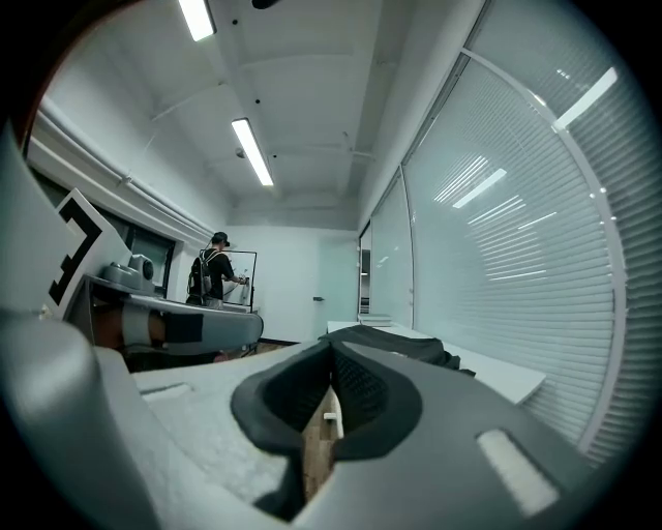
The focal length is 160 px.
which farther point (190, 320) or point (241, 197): point (241, 197)
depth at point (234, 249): 10.5 feet
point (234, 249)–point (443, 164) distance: 12.6 feet
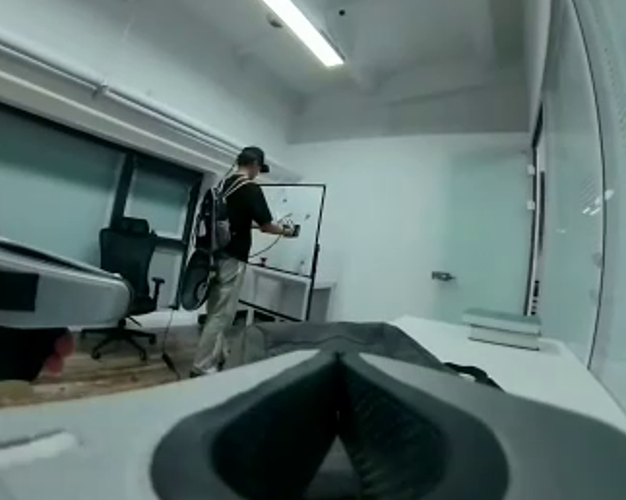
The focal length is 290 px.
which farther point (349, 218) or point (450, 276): point (349, 218)
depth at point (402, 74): 10.4 feet
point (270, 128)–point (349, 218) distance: 5.5 feet
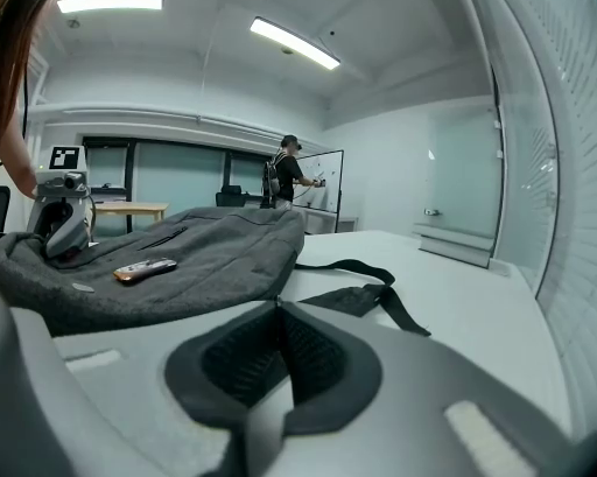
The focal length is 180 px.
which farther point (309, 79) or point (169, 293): point (309, 79)
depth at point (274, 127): 9.4 feet
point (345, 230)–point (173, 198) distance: 9.9 feet
